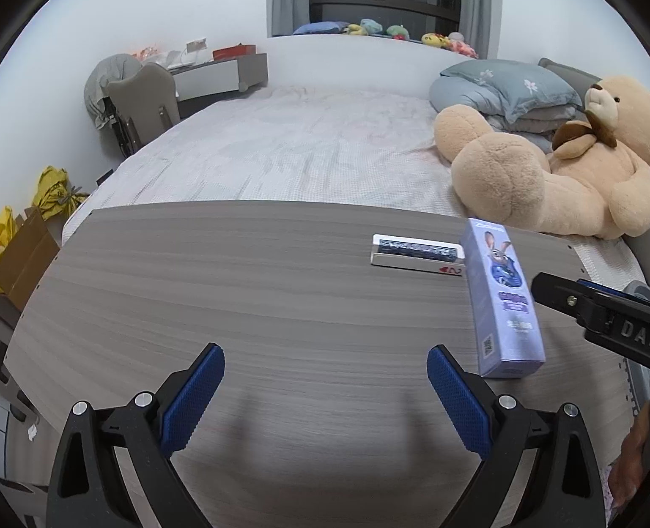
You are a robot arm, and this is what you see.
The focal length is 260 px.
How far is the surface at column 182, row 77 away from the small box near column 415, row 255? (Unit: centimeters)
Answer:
158
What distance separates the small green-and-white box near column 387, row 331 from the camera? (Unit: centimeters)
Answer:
no small green-and-white box visible
